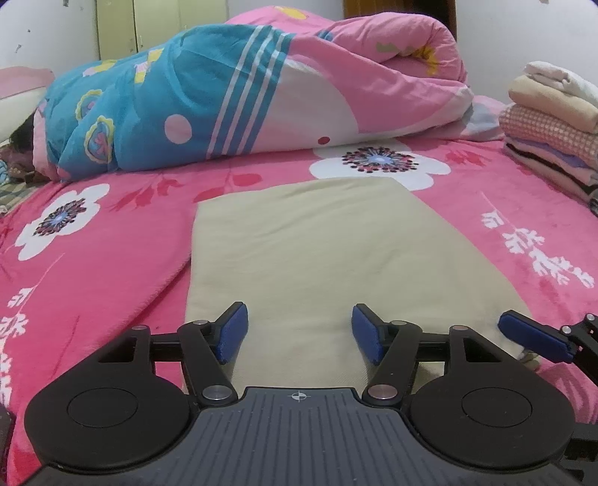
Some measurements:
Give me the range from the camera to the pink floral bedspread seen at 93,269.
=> 10.2 inches from the camera.
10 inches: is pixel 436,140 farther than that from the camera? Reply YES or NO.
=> YES.
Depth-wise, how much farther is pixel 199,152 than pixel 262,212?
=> Pixel 199,152 is 9.5 inches farther back.
